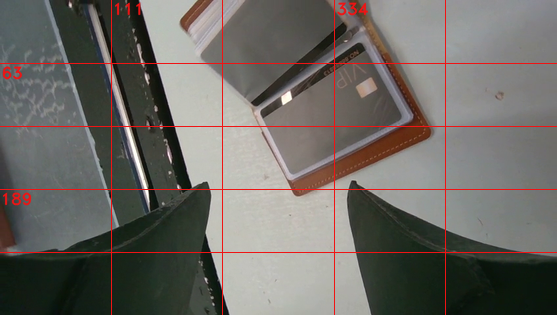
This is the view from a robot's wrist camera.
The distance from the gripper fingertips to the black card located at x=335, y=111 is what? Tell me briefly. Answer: My estimate: 7.7 cm.
